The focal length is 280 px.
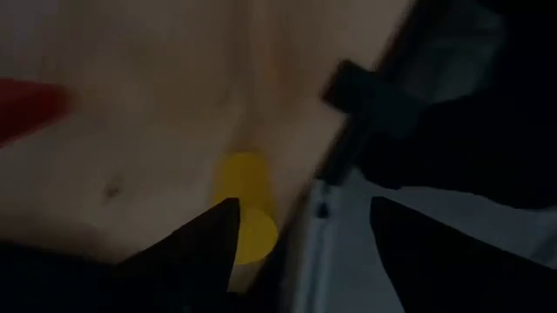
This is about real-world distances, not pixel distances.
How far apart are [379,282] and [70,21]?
0.27 meters

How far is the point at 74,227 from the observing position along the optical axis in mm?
177

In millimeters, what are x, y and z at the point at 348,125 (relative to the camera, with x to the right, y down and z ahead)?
(41, -20, 170)

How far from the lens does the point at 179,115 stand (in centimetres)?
15.7

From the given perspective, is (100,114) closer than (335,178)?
Yes

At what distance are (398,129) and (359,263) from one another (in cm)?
11.1

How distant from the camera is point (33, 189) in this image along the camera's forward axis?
6.41 inches

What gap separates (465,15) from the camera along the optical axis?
15.4 cm

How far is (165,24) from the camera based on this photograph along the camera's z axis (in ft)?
0.45

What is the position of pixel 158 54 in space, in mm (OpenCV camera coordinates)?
(-62, -53, 142)

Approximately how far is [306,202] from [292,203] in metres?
0.01

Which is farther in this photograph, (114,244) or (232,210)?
(114,244)

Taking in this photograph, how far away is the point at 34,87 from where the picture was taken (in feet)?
0.43

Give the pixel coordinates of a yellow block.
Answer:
[246, 196]

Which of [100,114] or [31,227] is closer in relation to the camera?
[100,114]

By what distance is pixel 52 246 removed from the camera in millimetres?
181

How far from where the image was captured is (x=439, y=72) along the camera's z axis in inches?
6.43
